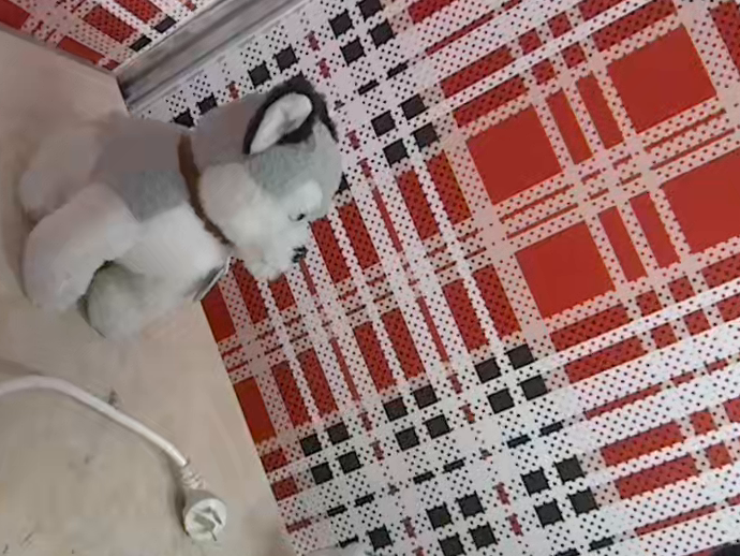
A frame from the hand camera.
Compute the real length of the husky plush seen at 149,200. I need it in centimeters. 22.7 cm.
